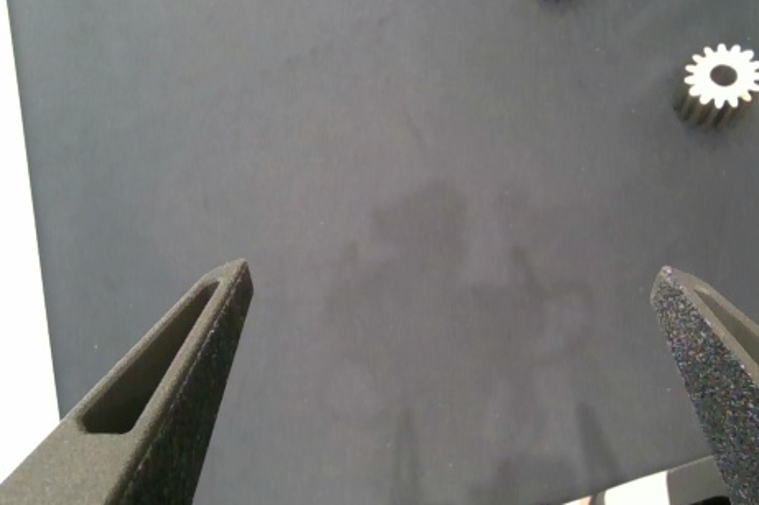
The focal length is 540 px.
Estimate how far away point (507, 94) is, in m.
0.35
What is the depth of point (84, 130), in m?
0.41
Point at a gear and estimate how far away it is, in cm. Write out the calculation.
Pixel: (721, 83)
Edges: (685, 76), (751, 95)
Apparent span = sqrt((751 - 685)^2 + (95 - 76)^2) = 69 px
Real span ≈ 3.7 cm
Depth = focal length * real span / apparent span = 540 * 3.7 / 69 = 29.0 cm
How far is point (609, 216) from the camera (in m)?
0.32
